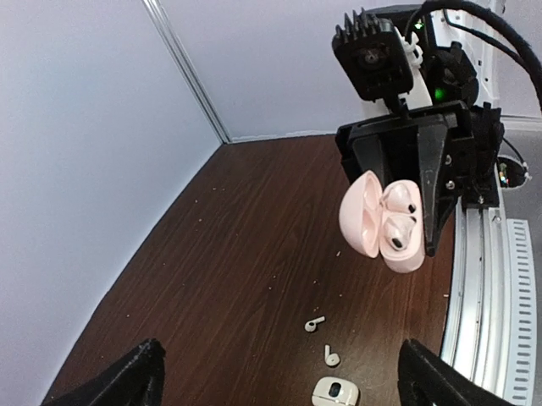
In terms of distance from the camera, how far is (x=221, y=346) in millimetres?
408

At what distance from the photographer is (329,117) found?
756 mm

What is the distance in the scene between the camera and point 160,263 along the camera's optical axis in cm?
61.2

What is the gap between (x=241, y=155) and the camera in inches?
32.52

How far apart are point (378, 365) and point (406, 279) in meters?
0.13

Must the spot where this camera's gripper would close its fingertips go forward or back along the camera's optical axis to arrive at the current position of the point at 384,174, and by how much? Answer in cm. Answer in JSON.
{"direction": "forward", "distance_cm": 6.7}

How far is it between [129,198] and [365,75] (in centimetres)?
71.0

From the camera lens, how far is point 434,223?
0.13 meters

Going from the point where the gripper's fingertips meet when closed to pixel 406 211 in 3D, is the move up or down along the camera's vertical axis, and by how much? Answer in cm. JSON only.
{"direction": "up", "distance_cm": 5.3}

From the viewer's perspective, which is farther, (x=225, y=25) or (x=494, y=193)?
(x=225, y=25)

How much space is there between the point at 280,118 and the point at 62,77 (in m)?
0.63

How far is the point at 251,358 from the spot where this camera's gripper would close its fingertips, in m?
0.33

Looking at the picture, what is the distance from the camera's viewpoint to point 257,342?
393 millimetres

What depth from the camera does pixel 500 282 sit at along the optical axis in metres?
0.30

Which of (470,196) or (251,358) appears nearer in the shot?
(251,358)

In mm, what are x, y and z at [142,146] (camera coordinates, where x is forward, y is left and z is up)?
(717, 376, 180)

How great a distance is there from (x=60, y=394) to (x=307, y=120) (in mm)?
964

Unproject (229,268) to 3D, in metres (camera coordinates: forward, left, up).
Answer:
(0.523, 0.093, -0.107)

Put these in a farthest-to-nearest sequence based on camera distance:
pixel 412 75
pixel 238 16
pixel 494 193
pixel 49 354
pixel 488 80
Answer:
pixel 238 16 → pixel 49 354 → pixel 494 193 → pixel 488 80 → pixel 412 75

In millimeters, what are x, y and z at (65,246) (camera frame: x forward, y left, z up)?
(543, 504, -82)

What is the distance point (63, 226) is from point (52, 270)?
10.8cm

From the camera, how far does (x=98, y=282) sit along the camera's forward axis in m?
0.61

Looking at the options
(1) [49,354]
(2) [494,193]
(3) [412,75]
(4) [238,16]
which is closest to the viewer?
(3) [412,75]

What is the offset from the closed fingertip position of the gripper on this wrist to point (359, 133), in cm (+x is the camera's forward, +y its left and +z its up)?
(9.4, -5.5, 10.7)

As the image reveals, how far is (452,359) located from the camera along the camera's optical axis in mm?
271

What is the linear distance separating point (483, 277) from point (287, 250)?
0.33m

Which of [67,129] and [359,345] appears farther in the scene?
[67,129]
